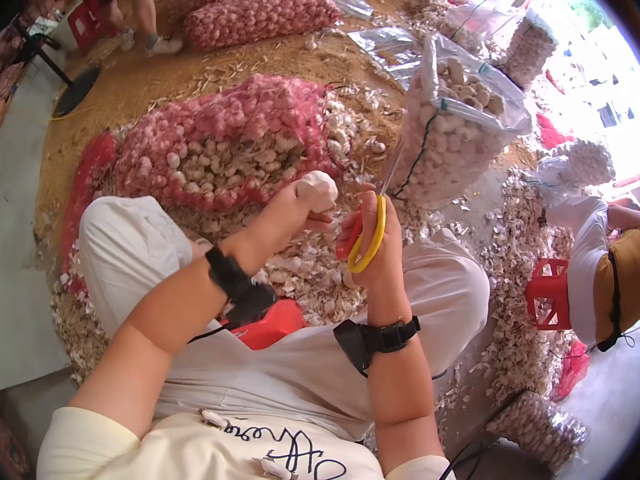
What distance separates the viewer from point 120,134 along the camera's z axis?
0.736 m

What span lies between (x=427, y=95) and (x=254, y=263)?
1.475ft

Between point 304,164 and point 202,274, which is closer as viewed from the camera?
point 202,274

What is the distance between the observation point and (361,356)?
0.966 feet

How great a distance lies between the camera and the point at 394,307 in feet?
0.921

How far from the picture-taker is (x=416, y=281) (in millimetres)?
389

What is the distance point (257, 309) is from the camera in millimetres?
295

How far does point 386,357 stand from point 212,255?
0.254 m

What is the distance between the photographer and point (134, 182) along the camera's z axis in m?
0.591

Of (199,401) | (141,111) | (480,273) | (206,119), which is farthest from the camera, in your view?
(141,111)

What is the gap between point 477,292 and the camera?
332mm

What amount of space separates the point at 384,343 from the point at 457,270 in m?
0.178

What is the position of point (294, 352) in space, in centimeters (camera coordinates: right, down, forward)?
(-3.9, 17.6, 35.8)

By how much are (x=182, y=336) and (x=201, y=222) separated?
58.3 centimetres

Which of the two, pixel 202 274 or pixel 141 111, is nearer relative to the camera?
pixel 202 274

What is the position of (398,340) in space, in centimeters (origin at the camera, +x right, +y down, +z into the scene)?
(9.8, 12.2, 27.5)

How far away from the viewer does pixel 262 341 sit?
1.372 feet

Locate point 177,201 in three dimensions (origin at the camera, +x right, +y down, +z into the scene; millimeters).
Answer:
(-444, -123, 677)

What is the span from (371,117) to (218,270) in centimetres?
85.9

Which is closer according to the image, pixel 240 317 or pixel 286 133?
pixel 240 317

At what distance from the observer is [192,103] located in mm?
624

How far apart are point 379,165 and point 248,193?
18.39 inches

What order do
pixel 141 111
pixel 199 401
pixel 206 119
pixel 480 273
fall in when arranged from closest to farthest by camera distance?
pixel 199 401 < pixel 480 273 < pixel 206 119 < pixel 141 111
